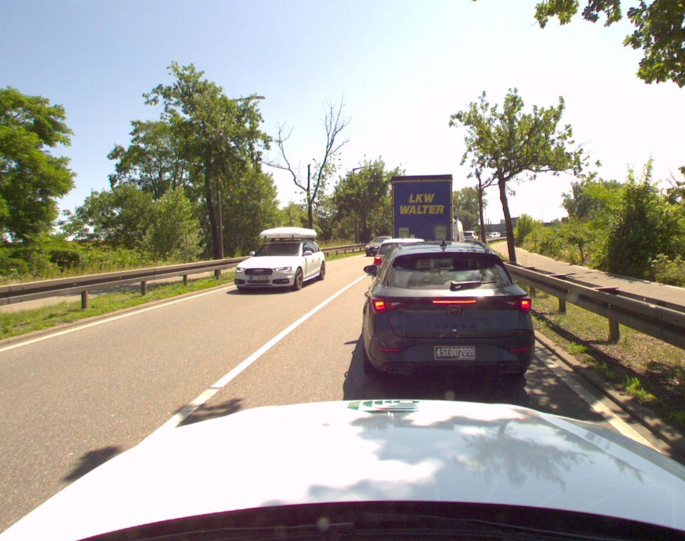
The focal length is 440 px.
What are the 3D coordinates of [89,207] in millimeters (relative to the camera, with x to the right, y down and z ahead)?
(-16295, -4109, 29990)

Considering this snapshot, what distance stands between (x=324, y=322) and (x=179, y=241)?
20.9 meters

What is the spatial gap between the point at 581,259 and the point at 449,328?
1509 cm

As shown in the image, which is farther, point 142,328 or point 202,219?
point 202,219

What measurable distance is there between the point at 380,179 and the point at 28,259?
26.1 metres

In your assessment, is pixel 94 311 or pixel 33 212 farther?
pixel 33 212

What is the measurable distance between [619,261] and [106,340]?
1321 centimetres

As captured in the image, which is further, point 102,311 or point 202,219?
point 202,219

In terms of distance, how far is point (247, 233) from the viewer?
29.8 meters

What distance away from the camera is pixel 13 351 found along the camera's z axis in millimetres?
6509

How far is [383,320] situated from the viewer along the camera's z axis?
4.02 meters

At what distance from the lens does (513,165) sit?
14.6m

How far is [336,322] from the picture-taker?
7.99 m

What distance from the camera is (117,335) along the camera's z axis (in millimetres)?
7326

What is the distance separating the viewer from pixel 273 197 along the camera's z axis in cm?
3105

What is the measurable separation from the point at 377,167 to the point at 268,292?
2775 cm

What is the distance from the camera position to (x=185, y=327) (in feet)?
25.9

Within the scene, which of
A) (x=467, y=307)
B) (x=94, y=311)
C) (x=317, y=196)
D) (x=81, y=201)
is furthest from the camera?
(x=81, y=201)

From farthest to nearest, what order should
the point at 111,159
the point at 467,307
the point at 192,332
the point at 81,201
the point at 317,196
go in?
the point at 111,159, the point at 81,201, the point at 317,196, the point at 192,332, the point at 467,307

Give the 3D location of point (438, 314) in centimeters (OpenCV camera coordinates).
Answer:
(88, 38, 397)

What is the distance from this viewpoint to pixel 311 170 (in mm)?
28766

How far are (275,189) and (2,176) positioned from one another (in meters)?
15.8

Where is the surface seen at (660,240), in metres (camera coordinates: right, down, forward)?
(9.16, -0.85, 12.02)
